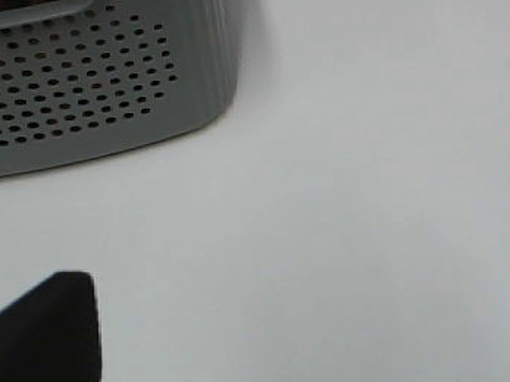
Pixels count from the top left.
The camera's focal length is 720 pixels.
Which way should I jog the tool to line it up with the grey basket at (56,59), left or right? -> left
